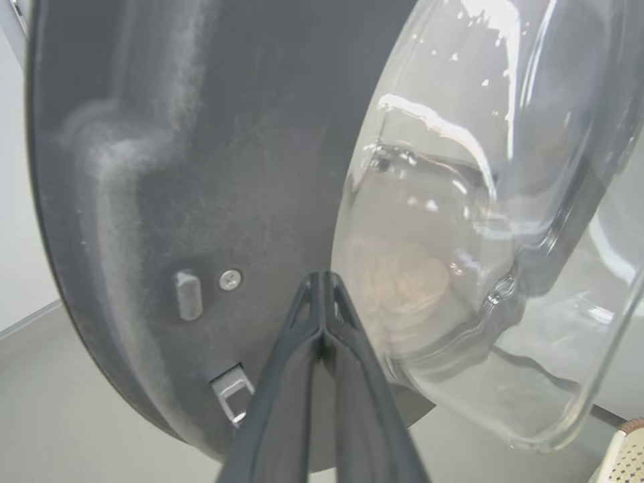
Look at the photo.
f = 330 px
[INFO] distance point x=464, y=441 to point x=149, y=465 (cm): 49.1
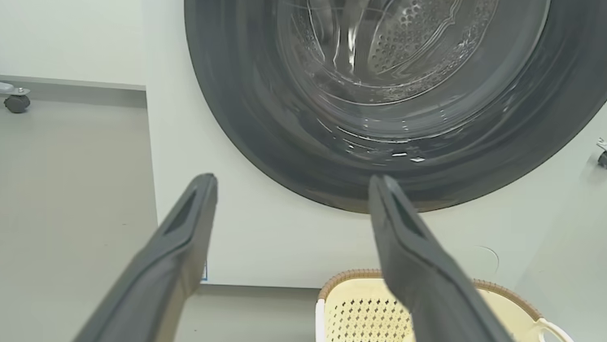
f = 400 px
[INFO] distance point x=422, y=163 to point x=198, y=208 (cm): 44.2
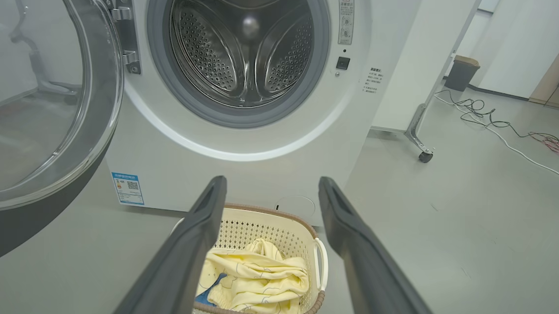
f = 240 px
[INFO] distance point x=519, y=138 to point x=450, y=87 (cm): 136.7
